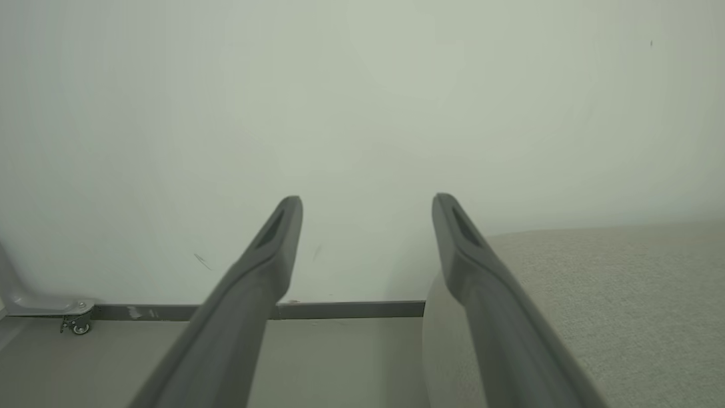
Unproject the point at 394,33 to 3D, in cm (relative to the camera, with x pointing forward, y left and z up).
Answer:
(55.7, -5.1, 27.9)

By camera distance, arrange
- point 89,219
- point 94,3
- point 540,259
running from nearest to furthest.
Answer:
1. point 540,259
2. point 94,3
3. point 89,219

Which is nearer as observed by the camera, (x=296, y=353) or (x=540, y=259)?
(x=540, y=259)

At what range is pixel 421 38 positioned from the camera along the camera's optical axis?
55.9 centimetres

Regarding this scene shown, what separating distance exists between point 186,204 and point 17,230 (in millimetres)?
437

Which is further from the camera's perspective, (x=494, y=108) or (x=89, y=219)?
(x=89, y=219)

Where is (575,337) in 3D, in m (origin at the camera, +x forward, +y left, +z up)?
(0.302, -0.196, -0.123)

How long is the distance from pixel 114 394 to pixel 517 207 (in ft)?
2.975

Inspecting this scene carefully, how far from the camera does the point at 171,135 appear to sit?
631 mm

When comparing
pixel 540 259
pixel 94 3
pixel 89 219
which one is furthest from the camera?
pixel 89 219

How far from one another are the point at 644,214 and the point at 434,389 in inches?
22.77

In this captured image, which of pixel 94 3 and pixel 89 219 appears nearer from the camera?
pixel 94 3

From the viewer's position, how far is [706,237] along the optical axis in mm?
434

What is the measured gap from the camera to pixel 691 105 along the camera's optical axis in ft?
1.932

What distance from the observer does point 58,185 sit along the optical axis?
0.673 metres

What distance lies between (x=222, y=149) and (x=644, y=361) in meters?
0.673

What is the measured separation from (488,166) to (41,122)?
88.6 cm

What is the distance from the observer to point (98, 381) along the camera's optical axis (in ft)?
2.128

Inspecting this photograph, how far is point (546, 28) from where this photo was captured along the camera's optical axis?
1.794ft

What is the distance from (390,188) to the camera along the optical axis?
0.674m

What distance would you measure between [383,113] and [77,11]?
56.0 centimetres

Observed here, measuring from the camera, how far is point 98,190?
0.679 meters

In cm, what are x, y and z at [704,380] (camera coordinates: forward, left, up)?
(24.7, -26.9, -13.8)
